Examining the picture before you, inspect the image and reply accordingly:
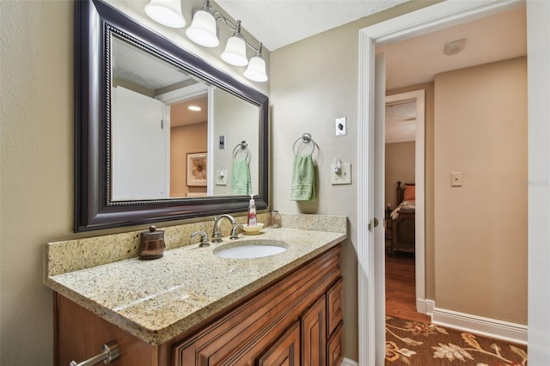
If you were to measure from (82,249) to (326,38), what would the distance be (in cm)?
170

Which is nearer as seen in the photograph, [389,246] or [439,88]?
[439,88]

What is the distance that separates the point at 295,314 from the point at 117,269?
0.65 meters

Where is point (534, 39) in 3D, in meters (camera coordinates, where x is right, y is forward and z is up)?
(1.03, 0.97, 0.57)

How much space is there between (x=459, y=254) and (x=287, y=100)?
1.88 meters

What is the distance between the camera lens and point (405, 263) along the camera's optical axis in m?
3.72

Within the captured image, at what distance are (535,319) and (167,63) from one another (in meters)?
1.87

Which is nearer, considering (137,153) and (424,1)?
(137,153)

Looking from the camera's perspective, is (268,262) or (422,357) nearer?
(268,262)

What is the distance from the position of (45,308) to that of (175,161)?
2.23 ft

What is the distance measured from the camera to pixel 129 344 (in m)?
0.54

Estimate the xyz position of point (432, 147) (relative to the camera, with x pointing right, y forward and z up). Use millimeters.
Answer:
(1411, 2199, 319)

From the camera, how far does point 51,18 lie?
2.54 feet

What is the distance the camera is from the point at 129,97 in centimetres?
97

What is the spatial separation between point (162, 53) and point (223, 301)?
3.44 feet

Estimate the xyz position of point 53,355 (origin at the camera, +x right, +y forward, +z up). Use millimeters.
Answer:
(-695, 771, -541)

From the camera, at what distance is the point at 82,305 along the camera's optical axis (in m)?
0.61

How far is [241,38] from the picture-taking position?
1.37 metres

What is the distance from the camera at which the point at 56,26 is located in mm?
783

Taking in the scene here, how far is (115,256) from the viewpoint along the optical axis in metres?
0.89

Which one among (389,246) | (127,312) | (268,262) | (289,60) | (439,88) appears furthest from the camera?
(389,246)

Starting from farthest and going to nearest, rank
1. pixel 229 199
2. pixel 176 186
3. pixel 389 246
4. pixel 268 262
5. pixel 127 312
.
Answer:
1. pixel 389 246
2. pixel 229 199
3. pixel 176 186
4. pixel 268 262
5. pixel 127 312

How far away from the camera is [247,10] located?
4.58 ft
